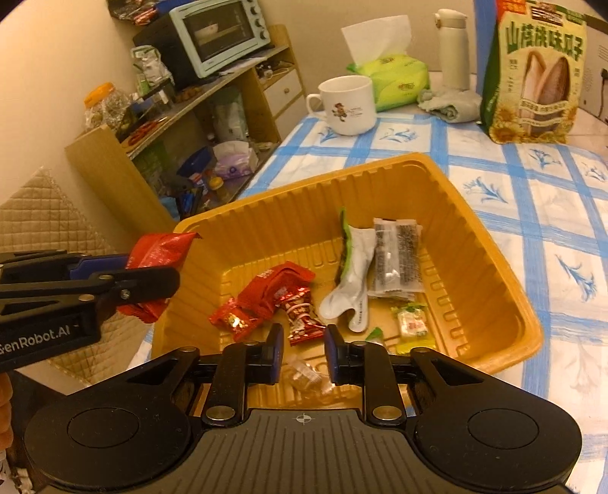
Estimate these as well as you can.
**Please give distance of the spot at (246,121) from the orange plastic tray at (494,274). In centimetres, please. A rough figure will do. Not visible? Then just say "absent".**
111

